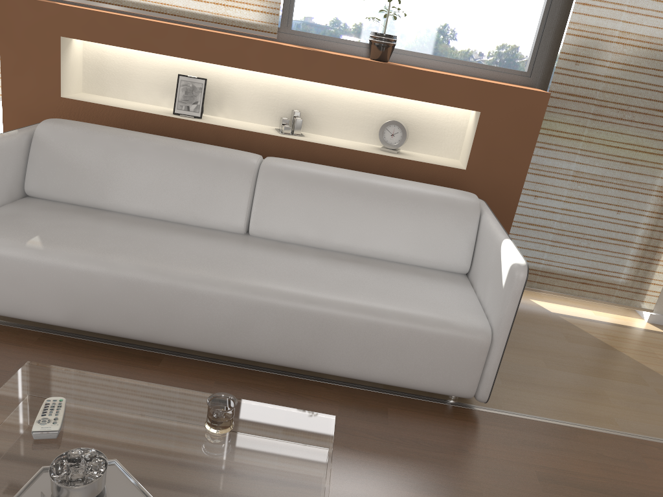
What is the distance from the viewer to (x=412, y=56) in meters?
3.23

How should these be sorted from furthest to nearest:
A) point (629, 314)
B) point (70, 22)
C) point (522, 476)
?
point (629, 314)
point (70, 22)
point (522, 476)

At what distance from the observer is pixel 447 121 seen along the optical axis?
10.8 ft

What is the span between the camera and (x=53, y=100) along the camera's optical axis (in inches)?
123

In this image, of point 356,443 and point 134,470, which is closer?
point 134,470

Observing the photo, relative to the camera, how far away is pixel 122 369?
2.18 meters

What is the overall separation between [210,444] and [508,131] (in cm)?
231

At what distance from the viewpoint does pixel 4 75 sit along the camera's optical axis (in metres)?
3.10

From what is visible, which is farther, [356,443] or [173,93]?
[173,93]

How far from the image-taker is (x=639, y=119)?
306 cm

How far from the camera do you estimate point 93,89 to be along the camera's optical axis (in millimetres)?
3349

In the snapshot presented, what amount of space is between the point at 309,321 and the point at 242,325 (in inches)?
10.2

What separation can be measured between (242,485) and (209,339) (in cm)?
93

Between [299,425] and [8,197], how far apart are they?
5.97ft

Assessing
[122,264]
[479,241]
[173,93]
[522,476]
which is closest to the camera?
[522,476]

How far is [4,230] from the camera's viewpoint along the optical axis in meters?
2.24

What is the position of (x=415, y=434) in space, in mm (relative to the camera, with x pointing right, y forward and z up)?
(308, 2111, -684)

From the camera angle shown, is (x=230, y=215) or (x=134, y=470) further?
(x=230, y=215)

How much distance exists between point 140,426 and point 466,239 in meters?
1.69

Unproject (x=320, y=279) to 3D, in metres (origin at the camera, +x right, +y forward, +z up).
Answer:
(-0.05, 2.32, -0.12)

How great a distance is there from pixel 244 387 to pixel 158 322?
16.3 inches

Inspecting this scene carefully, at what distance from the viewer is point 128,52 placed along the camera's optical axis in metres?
3.26

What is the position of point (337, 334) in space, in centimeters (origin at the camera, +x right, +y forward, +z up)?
(2, 218, -33)
